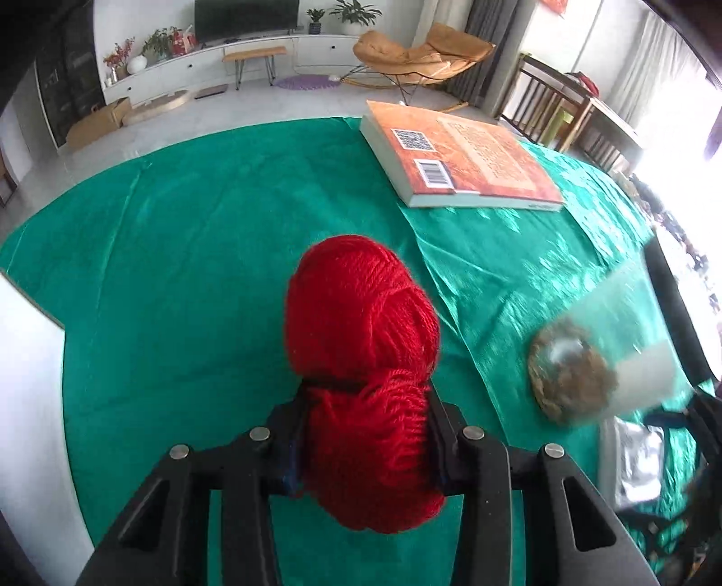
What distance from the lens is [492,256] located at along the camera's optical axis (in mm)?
197

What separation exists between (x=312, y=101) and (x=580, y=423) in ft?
6.229

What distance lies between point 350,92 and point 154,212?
6.342ft

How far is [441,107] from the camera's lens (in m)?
1.577

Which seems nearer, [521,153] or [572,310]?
[572,310]

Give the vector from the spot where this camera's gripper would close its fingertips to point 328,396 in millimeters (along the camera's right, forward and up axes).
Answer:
(-11, -49, 8)

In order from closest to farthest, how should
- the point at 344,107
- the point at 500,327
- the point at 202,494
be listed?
the point at 202,494
the point at 500,327
the point at 344,107

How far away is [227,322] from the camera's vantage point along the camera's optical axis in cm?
14.3

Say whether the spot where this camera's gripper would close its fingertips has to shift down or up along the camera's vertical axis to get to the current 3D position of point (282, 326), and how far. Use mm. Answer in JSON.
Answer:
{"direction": "up", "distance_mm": 26}

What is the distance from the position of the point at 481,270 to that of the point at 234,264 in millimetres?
168

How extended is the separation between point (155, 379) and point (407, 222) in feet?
0.643

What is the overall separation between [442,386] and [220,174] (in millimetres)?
238

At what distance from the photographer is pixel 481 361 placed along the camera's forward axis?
0.154 meters

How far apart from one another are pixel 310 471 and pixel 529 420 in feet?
0.448

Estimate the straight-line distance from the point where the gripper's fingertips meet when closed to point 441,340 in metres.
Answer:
0.054

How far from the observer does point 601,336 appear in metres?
0.107

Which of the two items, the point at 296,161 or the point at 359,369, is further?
the point at 296,161

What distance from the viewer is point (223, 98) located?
4.441 ft

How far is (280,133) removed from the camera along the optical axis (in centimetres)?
23.9

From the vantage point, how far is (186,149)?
0.704 ft

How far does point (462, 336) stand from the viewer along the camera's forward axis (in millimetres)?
159

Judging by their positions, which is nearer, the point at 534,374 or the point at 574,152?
the point at 534,374

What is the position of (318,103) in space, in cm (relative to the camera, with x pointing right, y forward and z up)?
(-28.3, 135.3, 127.4)

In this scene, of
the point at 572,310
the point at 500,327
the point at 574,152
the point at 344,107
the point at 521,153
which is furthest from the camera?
the point at 574,152

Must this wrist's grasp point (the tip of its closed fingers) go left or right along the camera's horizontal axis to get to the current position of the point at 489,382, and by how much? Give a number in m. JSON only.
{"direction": "right", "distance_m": 0.074}

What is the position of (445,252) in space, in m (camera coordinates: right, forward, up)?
(0.057, 0.189, 0.041)

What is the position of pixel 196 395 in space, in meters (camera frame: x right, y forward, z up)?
(-0.087, 0.122, -0.044)
